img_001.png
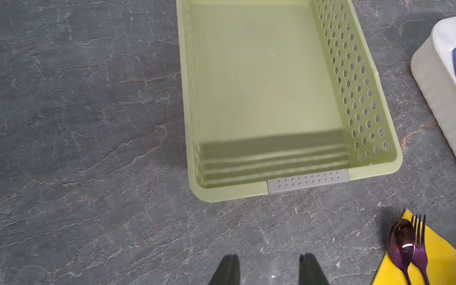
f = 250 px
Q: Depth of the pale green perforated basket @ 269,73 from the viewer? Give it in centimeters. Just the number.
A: 34.2
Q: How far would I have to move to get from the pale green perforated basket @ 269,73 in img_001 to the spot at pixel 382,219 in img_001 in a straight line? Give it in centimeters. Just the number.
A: 23.2
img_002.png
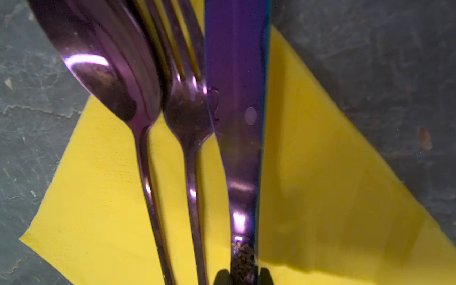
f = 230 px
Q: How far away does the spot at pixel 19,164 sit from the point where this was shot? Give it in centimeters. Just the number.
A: 15.3
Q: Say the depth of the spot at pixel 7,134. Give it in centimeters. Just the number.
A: 14.5
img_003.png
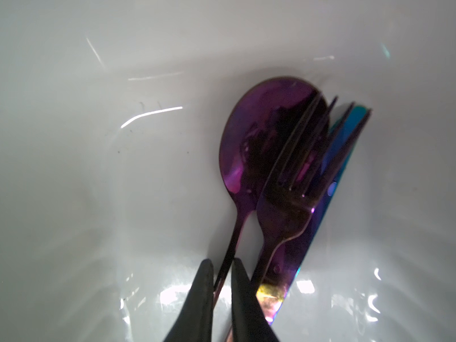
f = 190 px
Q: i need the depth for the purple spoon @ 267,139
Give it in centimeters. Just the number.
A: 7.8
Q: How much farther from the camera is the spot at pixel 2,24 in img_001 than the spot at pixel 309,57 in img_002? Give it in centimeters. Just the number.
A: 28.4
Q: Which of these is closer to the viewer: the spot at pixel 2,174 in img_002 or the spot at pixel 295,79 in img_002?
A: spot at pixel 295,79 in img_002
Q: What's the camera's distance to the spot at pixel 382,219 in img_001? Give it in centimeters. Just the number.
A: 29.2
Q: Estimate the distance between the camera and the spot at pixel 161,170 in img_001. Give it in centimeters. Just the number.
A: 30.5
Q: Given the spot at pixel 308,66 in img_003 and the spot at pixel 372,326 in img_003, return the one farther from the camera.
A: spot at pixel 372,326 in img_003
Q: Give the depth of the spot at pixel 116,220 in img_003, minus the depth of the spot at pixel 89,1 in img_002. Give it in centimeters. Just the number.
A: 2.9
